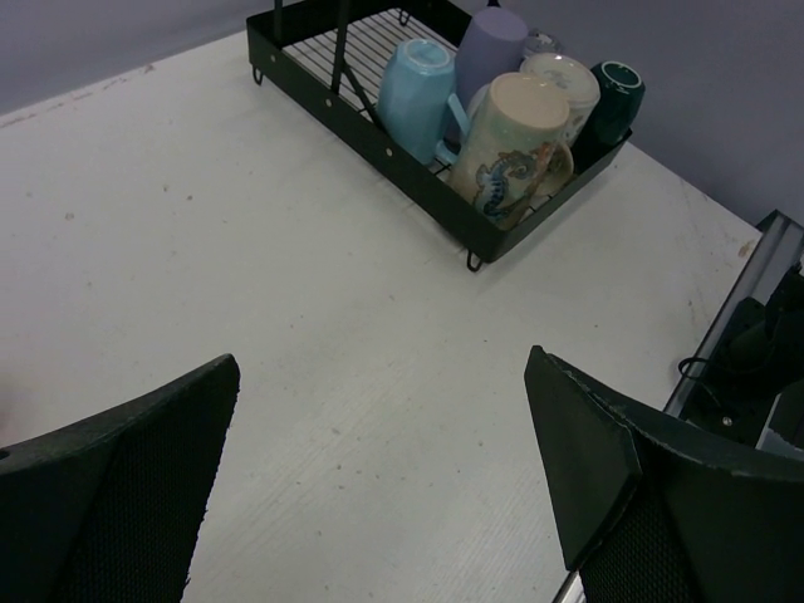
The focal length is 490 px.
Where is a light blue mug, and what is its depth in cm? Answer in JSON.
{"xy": [417, 101], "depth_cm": 48.0}
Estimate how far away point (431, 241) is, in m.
0.53
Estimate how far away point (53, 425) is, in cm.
36.5
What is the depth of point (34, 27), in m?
0.51
